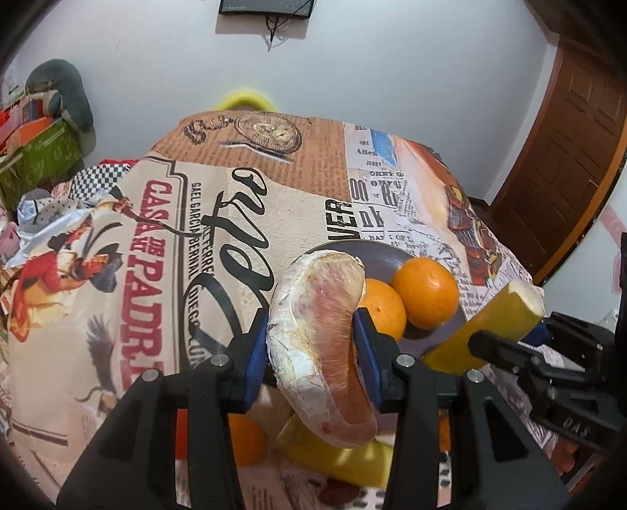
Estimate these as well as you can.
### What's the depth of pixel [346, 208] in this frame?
34.6 centimetres or so.

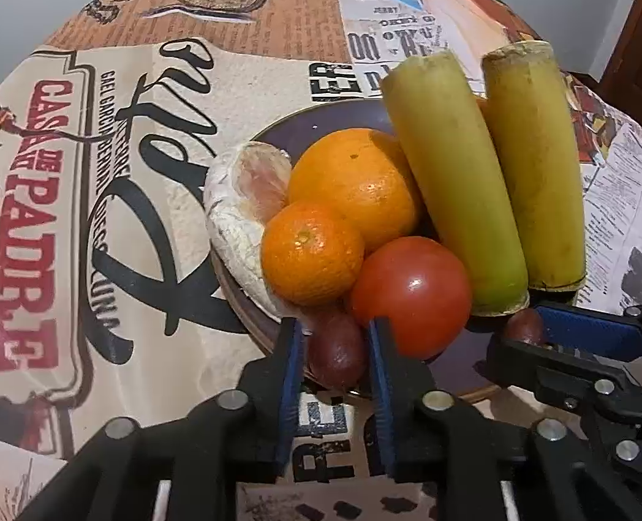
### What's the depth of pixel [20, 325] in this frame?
13.8 centimetres or so.

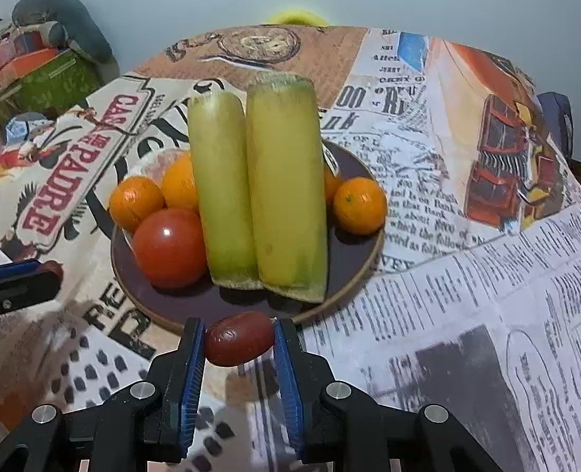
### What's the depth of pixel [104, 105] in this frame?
37.0 centimetres or so.

